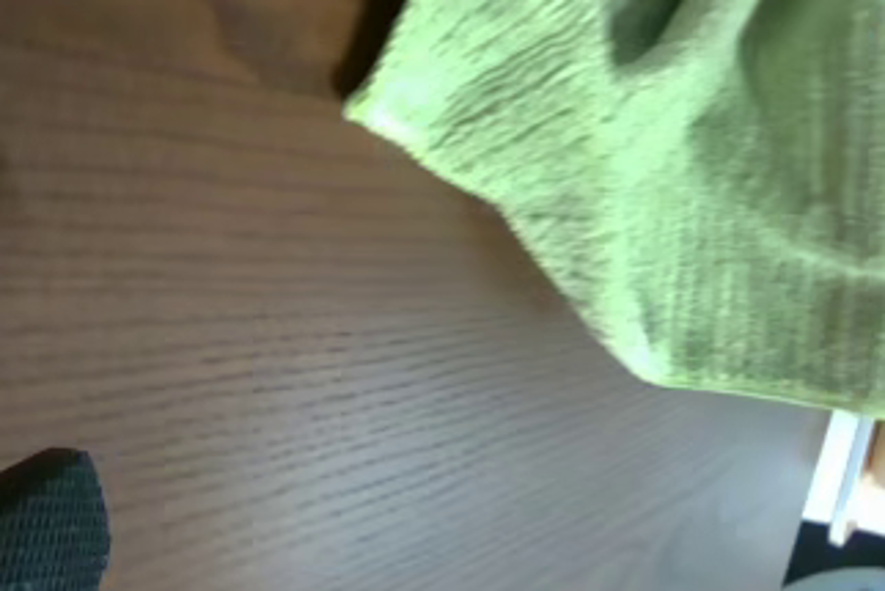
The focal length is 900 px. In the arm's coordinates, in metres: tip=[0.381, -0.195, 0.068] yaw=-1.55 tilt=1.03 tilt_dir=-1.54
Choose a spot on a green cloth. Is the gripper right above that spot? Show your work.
Green cloth: at (666, 72)
Spot straight below the gripper: (51, 282)
Error right in the image ≈ 0.148 m
Error up in the image ≈ -0.002 m
Image right, in the arm's axes = (cos(yaw), sin(yaw)) = (cos(-1.55), sin(-1.55)) = (0.021, -1.000)
Image up, in the arm's axes = (-sin(yaw), cos(yaw)) = (1.000, 0.021)
Move = error right × image right + error up × image up = 0.148 × (0.021, -1.000) + (-0.002) × (1.000, 0.021) = (0.001, -0.148) m
Goal = tip + move = (0.381, -0.195) + (0.001, -0.148) = (0.382, -0.343) m
Distance to move = √(0.001² + (-0.148)²) = 0.148 m
Lined up (within 0.02 m)? 0.148 ≥ 0.02, so no
